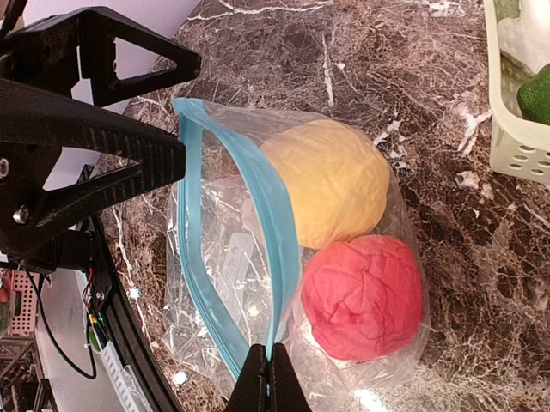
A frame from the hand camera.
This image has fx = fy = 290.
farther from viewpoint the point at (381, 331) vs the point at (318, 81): point at (318, 81)
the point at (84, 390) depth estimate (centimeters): 38
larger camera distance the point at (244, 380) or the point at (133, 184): point at (133, 184)
